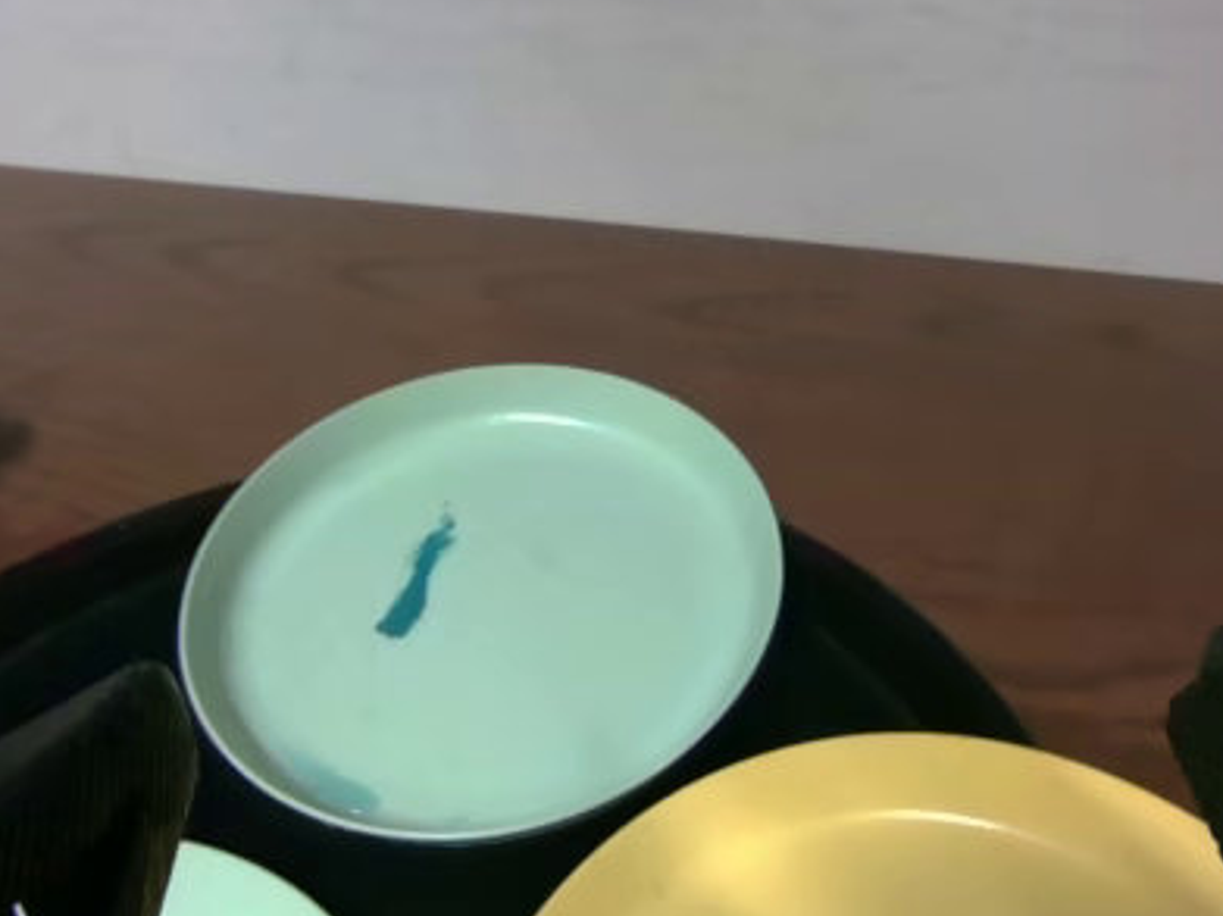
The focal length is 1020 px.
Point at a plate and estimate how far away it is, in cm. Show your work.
Position in the image: (486, 586)
Endpoints: (182, 603), (777, 603)
Size in pixels = 777 - 182 = 595 px
Physical size ≈ 18.2 cm
Distance = focal length × physical size / size in pixels = 1020 × 18.2 / 595 = 31.2 cm
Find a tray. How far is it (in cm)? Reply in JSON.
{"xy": [67, 617], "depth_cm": 33.2}
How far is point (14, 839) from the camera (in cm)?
7.1
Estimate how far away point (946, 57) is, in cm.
55.1
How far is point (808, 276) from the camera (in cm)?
57.4
